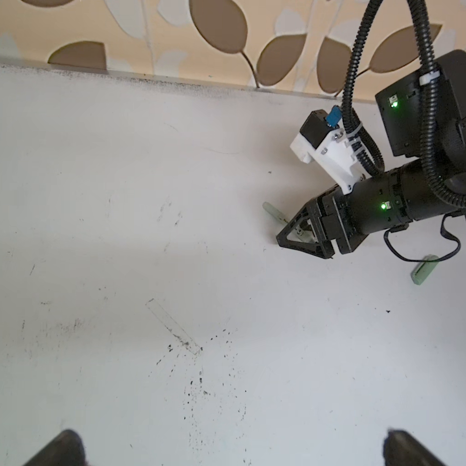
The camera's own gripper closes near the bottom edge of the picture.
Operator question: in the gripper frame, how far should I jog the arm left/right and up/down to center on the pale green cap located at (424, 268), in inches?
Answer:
right by 10.8, down by 4.2
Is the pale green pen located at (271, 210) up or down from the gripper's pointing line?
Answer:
down
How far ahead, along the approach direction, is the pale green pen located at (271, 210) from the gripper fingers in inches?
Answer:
15.0
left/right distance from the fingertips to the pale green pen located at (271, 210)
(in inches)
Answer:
right by 2.1
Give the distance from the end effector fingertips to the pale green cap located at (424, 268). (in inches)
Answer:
17.7
